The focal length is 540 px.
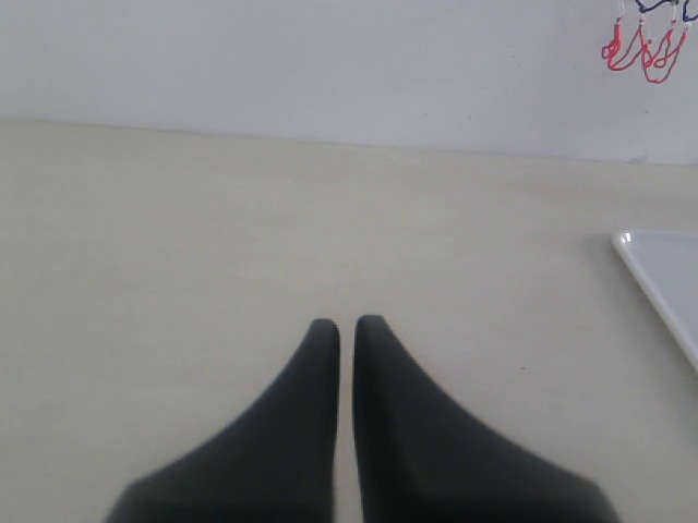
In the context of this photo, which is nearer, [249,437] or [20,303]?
[249,437]

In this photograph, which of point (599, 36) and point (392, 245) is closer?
point (392, 245)

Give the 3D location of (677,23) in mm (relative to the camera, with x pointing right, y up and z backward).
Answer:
(347, 225, -568)

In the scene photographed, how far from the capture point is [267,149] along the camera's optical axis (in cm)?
65.1

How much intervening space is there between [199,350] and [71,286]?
4.98 inches

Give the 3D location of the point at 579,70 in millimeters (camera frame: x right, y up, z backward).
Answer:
(264, 190, -615)

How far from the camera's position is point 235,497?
0.172 ft

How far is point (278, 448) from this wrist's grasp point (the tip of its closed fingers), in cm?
5.5

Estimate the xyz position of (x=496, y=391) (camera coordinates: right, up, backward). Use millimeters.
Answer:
(97, -100, -350)

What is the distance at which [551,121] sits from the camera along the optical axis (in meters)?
0.652

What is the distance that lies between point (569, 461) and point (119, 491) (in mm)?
246

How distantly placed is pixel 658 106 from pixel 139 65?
61.0cm

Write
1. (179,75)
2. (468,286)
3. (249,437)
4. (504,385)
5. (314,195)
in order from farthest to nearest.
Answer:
1. (179,75)
2. (314,195)
3. (468,286)
4. (504,385)
5. (249,437)

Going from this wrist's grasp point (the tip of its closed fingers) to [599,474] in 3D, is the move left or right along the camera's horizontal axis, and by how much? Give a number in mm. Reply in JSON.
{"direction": "right", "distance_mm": 140}

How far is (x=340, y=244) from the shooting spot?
1.594 feet

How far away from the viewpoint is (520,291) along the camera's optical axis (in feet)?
1.453

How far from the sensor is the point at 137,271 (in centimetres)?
43.3

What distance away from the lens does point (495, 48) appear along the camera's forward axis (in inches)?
23.81

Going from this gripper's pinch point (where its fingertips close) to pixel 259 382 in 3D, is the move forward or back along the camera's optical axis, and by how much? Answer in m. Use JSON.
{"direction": "forward", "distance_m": 0.224}

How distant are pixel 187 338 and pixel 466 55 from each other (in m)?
0.439

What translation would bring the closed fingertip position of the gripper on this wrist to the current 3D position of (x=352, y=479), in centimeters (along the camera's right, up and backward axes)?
(0.2, -10.2, -17.8)

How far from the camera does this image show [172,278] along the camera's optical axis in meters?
0.428

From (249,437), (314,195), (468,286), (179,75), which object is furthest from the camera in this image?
(179,75)

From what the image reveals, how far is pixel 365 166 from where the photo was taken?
630 mm

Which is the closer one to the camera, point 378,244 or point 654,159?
point 378,244

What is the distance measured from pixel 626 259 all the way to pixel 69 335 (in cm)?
45.8

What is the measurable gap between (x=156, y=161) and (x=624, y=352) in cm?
49.3
